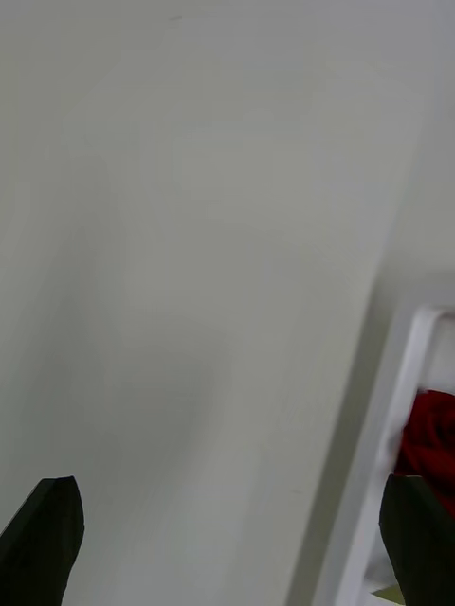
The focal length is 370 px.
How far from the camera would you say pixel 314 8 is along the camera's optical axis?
0.234 meters

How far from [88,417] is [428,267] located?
0.818ft

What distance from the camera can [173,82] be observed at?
0.240 metres

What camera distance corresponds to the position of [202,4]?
0.773ft

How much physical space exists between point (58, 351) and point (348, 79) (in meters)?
0.262

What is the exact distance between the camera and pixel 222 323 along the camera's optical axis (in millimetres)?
249

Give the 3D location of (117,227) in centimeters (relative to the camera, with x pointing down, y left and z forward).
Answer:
(-5.1, 7.0, 24.7)

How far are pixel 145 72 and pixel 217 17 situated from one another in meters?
0.057

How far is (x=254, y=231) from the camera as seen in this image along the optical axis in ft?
0.801

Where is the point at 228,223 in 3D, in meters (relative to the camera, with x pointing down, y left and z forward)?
(-0.053, -0.004, 0.244)

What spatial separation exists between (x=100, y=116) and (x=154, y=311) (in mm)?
133

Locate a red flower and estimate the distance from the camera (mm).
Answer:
(430, 445), 205 mm

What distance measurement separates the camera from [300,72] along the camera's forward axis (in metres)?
0.236

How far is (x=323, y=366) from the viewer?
248 millimetres

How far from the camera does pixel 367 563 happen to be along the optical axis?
0.713 ft
